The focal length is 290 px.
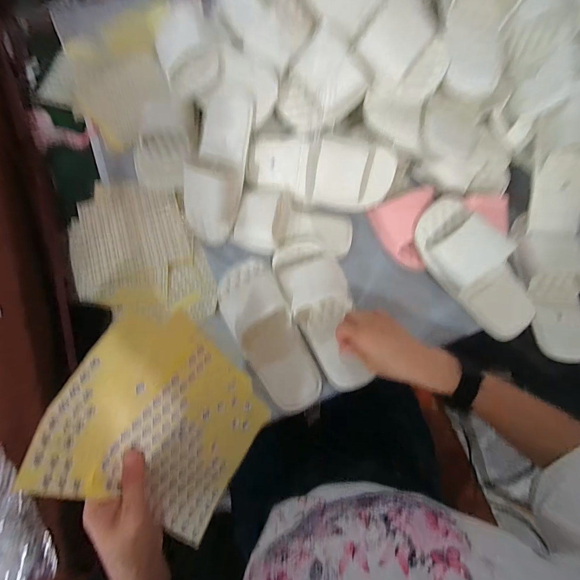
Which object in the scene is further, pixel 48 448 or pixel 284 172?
pixel 284 172

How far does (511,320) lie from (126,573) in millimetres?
563

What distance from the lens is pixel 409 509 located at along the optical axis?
26.8cm

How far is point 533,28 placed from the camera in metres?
0.45

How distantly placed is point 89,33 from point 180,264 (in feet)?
1.83

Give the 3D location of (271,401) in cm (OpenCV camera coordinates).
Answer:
(-2.7, 16.3, 42.6)

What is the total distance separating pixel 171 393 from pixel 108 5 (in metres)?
0.89

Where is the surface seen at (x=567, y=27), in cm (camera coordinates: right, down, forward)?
(40.1, -38.0, 42.3)

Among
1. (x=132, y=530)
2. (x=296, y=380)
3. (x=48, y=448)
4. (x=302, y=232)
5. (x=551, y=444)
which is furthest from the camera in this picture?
(x=302, y=232)

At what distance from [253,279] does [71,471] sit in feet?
1.00

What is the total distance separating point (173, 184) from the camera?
0.51m

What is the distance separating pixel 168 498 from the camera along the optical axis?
33.5 centimetres

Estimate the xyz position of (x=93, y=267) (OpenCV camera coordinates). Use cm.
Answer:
(-32.2, -3.6, 48.0)

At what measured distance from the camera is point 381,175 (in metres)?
0.45

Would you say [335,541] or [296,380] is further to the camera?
[296,380]

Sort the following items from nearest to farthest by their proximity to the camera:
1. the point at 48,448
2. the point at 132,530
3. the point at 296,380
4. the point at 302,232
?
the point at 48,448
the point at 132,530
the point at 296,380
the point at 302,232

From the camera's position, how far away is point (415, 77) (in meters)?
0.41

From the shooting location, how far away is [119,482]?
29.5 centimetres

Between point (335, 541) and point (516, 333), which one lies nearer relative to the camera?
point (335, 541)

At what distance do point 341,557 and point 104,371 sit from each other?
27.4cm

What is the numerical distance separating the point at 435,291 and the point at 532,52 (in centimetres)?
39.2

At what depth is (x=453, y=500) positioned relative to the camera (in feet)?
1.84

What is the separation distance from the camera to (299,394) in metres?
0.43
